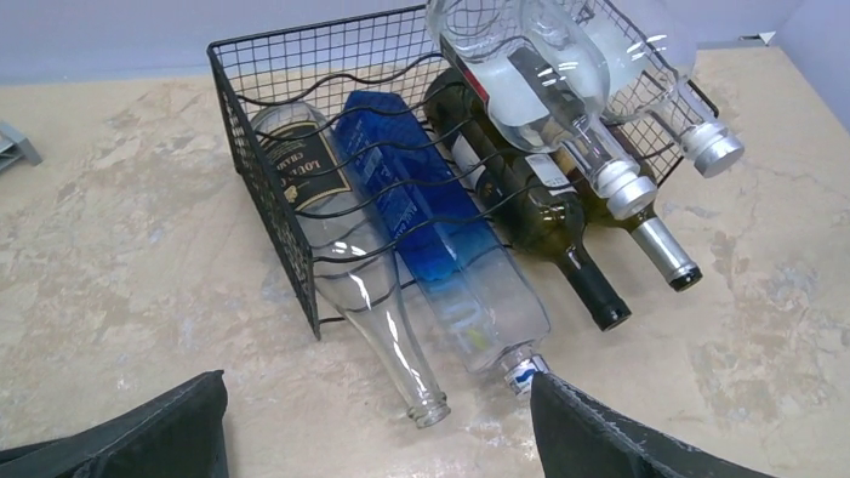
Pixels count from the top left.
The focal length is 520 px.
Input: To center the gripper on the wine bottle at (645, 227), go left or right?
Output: Right
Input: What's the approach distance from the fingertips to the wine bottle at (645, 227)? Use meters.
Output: Approx. 0.288 meters
